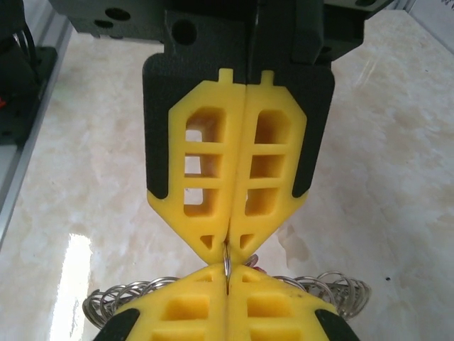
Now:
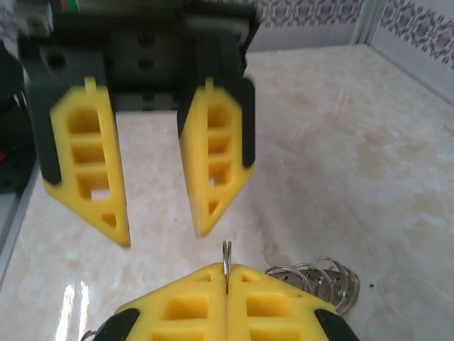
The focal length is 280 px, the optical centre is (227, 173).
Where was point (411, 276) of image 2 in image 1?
[430, 273]
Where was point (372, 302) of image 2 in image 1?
[387, 296]
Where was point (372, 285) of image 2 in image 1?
[388, 279]
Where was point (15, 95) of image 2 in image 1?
[14, 34]
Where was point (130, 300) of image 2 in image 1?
[137, 271]
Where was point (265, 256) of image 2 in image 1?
[280, 238]
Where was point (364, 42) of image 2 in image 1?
[403, 8]
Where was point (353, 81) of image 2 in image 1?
[387, 52]
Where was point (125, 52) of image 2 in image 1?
moved
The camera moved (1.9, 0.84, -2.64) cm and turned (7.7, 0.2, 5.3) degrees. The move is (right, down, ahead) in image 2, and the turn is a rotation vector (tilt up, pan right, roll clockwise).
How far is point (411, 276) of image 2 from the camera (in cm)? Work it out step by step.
Same point in image 1: (430, 273)
Lens distortion: small
With the camera's turn undone = (430, 273) rotated by (-7.7, -0.2, -5.3) degrees = (450, 297)
Parallax in x = 450 − 411 = 39 px
Pixels from centre = 450 − 227 = 223 px
Depth = (focal length × move right − pixels from centre × move ahead) / parallax = (280 × 1.9 − 223 × (-2.64)) / 39 = (532 − (-588.72)) / 39 = 1120.72 / 39 = 28.7 cm
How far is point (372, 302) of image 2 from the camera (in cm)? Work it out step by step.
Same point in image 1: (387, 296)
Lens distortion: small
With the camera's turn undone = (387, 296) rotated by (-7.7, -0.2, -5.3) degrees = (410, 327)
Parallax in x = 410 − 372 = 38 px
Pixels from centre = 410 − 227 = 183 px
Depth = (focal length × move right − pixels from centre × move ahead) / parallax = (280 × 1.9 − 183 × (-2.64)) / 38 = (532 − (-483.12)) / 38 = 1015.12 / 38 = 26.7 cm
